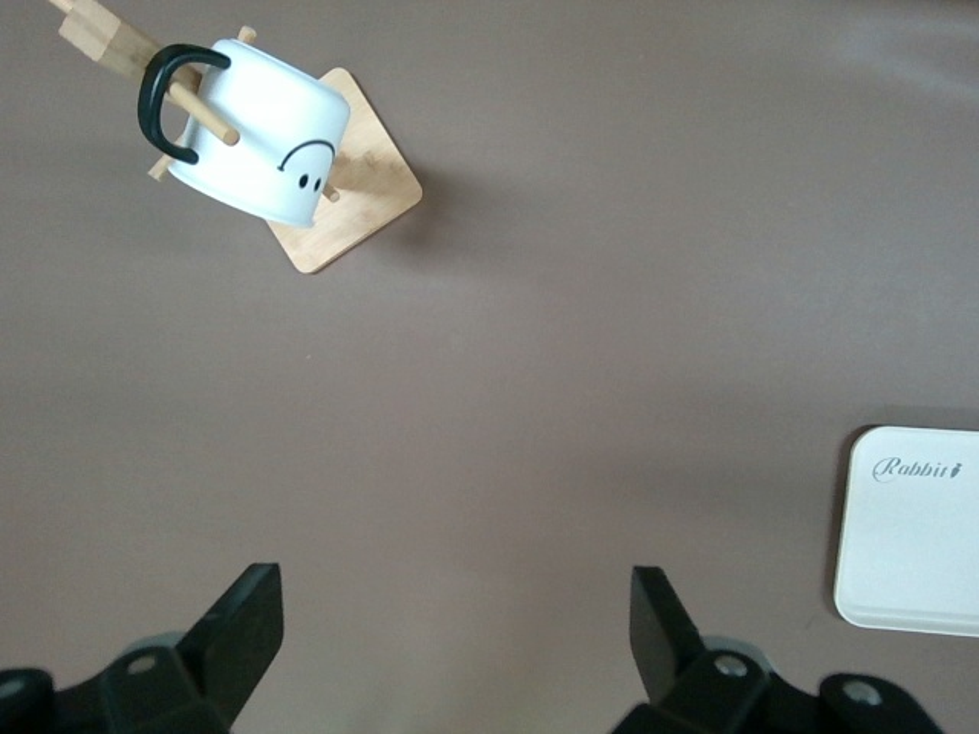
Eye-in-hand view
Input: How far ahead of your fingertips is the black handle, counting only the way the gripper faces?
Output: 17.1 cm
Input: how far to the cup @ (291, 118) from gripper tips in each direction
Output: left by 11.1 cm, up by 19.7 cm and forward by 20.5 cm
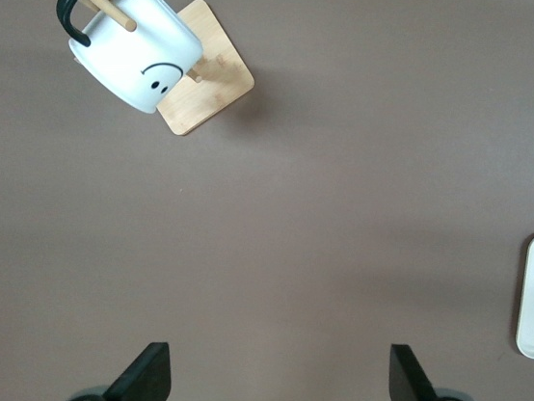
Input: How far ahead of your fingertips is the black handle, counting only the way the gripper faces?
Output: 15.3 cm
